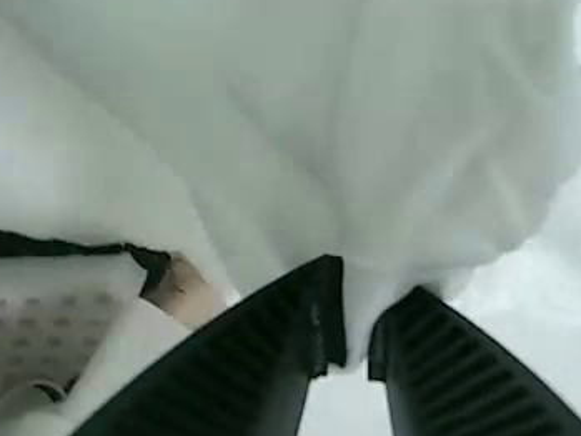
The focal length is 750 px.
- depth order the white shirt at [305, 25] vs the spot at pixel [67, 370] - farther: the spot at pixel [67, 370]
- the spot at pixel [222, 50] depth: 18.8 centimetres
- viewer distance to the spot at pixel [193, 69]: 19.2 centimetres
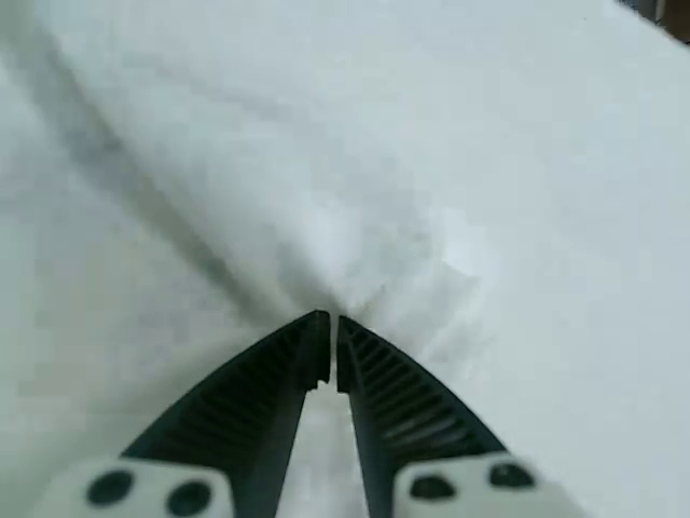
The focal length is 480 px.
- depth order the spot at pixel [271, 375] vs the crumpled white cloth shirt at [357, 151] - farther: the crumpled white cloth shirt at [357, 151]
- the spot at pixel [481, 248] depth: 22.7 centimetres
- viewer distance to the spot at pixel [406, 71]: 21.4 centimetres
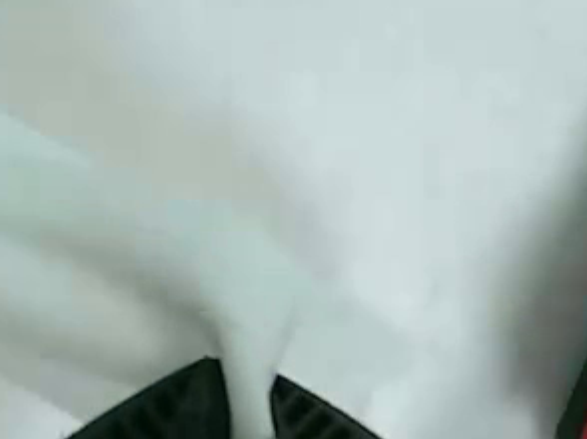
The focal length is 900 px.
- the spot at pixel [430, 188] depth: 23.7 centimetres
- viewer distance to the spot at pixel [542, 182]: 23.7 centimetres
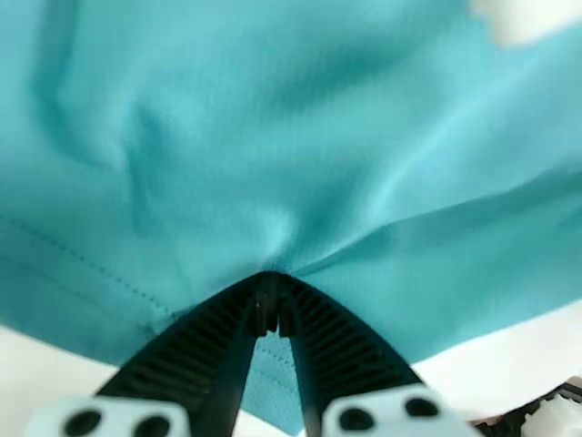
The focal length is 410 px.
- the teal shirt at [273, 137] depth: 10.4 centimetres
- viewer distance to the spot at pixel [60, 208]: 10.2 centimetres
